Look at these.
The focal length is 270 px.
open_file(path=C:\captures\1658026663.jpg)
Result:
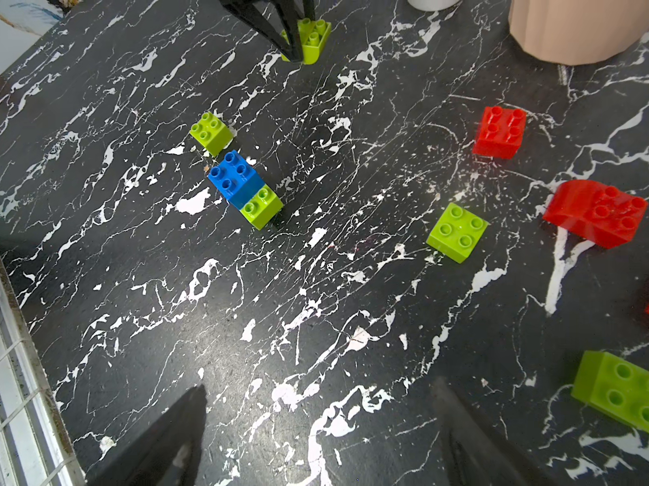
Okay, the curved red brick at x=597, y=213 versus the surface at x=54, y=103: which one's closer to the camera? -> the curved red brick at x=597, y=213
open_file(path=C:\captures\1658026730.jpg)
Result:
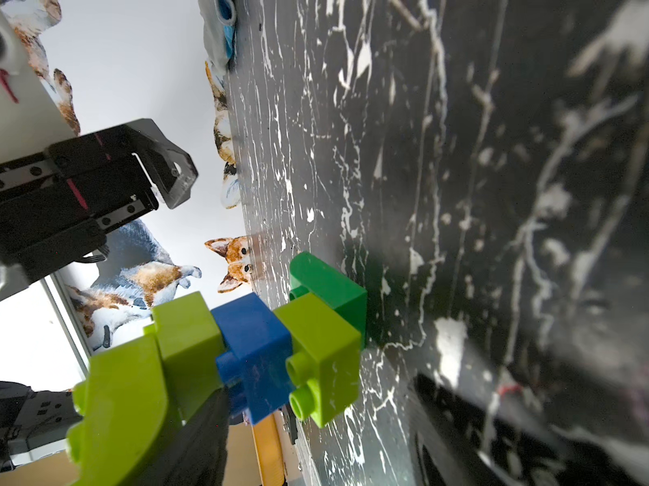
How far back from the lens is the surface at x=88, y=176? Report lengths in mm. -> 190 mm
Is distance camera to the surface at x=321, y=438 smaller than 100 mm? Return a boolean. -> false
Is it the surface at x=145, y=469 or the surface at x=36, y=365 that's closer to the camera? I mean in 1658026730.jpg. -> the surface at x=145, y=469
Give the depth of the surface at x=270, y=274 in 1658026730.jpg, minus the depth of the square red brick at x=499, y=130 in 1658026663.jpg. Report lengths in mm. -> 124 mm
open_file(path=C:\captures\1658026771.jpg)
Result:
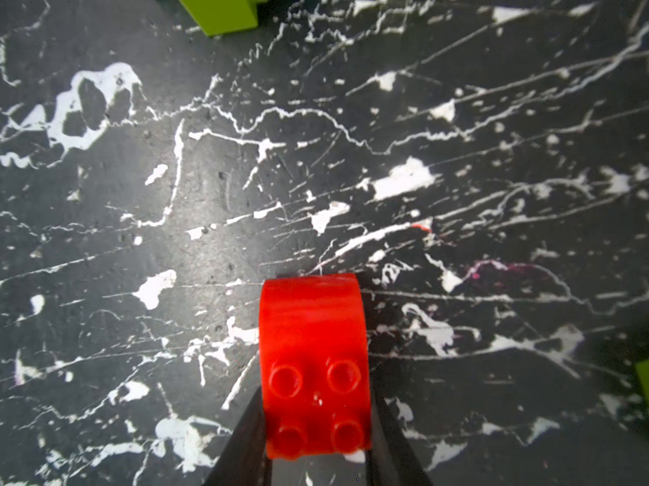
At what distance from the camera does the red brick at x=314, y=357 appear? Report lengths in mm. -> 75 mm
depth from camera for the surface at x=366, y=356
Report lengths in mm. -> 75 mm
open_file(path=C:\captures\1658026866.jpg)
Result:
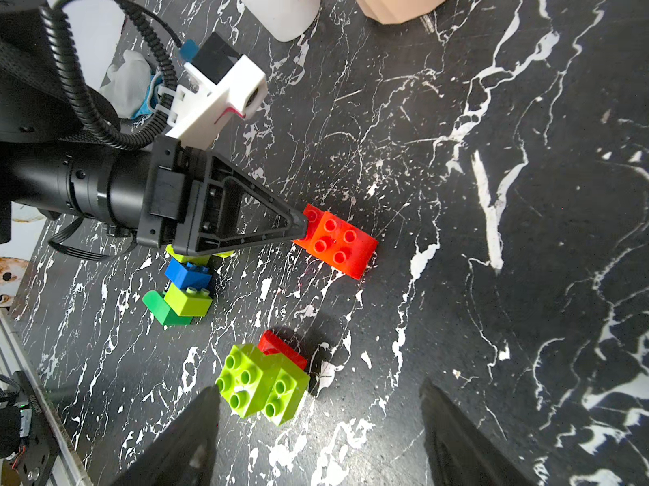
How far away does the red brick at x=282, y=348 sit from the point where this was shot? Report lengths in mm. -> 223 mm
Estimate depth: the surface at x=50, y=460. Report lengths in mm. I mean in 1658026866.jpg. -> 355 mm
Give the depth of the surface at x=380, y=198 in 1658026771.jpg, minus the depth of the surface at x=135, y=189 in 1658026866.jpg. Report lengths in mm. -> -78 mm
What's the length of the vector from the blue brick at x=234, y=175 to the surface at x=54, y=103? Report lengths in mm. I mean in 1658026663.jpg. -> 383 mm
